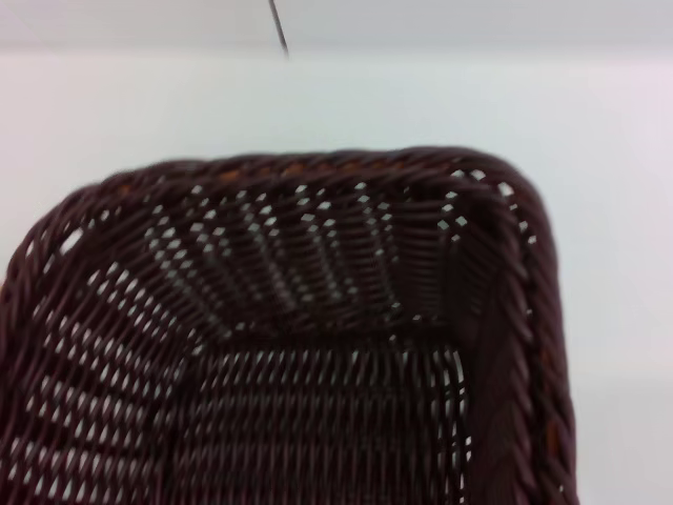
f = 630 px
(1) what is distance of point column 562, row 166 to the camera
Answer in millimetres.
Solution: Somewhere near 379 millimetres.
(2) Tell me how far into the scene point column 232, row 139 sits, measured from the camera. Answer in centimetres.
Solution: Looks like 42.5 centimetres.
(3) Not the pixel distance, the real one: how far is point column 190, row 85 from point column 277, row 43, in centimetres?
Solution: Approximately 7.2 centimetres.
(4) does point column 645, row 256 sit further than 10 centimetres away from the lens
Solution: Yep.
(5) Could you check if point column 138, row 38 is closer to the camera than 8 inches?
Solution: Nope.
